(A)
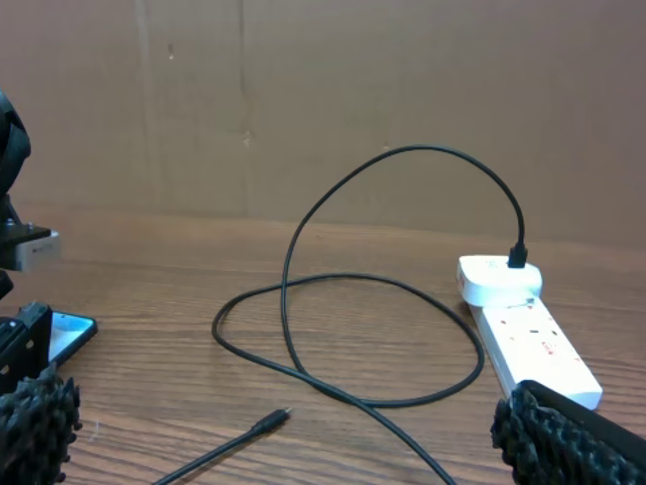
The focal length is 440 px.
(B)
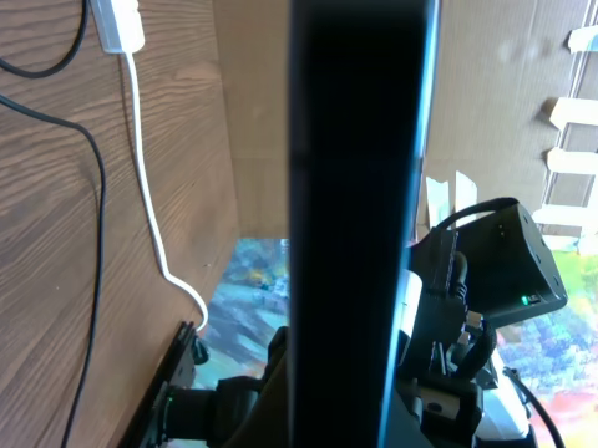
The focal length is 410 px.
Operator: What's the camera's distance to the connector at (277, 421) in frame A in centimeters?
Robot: 30.6 centimetres
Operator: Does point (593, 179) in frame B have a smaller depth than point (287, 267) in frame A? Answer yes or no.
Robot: no
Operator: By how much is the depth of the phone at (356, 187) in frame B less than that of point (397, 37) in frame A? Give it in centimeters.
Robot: 48.1 centimetres
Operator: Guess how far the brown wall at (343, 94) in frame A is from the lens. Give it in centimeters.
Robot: 56.1 centimetres
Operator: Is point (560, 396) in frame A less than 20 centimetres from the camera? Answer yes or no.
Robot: yes
